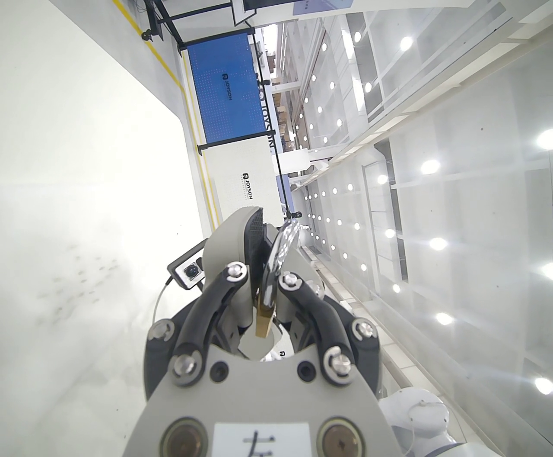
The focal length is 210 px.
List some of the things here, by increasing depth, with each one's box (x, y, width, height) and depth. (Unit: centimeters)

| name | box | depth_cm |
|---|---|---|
| small camera | [184, 264, 16, 15] | 25.1 |
| blue barrier panel | [188, 32, 77, 111] | 291.9 |
| white barrier panel | [203, 136, 80, 91] | 304.8 |

